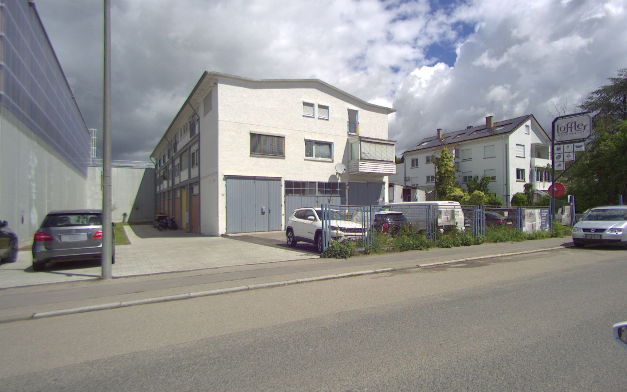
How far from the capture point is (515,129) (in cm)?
3824

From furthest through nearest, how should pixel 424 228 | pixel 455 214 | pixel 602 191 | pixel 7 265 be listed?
pixel 602 191
pixel 455 214
pixel 424 228
pixel 7 265

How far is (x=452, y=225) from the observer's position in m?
13.5

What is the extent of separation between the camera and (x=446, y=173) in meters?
38.4

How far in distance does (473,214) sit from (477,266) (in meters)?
6.17

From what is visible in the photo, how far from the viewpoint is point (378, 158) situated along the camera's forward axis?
81.4ft

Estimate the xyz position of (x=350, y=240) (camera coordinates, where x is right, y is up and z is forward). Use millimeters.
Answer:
(1115, -1304, 10389)

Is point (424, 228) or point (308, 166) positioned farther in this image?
point (308, 166)

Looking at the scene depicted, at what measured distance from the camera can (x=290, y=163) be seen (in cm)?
2212

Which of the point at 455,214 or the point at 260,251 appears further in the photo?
the point at 455,214

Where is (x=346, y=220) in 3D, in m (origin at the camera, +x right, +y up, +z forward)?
(1.01, -0.67, 10.41)

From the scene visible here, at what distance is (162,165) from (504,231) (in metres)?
40.6

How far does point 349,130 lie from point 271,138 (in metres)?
6.51

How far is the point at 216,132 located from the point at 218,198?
12.7ft

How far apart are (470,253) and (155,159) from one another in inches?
1953

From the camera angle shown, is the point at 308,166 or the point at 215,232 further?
the point at 308,166

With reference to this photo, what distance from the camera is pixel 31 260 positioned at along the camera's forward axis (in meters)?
9.25

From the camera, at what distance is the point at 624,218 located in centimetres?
1217

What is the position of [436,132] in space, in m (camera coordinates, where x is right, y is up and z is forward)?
(18.32, 9.62, 48.92)

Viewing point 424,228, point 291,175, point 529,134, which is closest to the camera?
point 424,228

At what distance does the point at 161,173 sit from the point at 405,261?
40989 millimetres

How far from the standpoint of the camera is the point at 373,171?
81.0ft

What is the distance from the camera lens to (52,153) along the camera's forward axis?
24239 millimetres
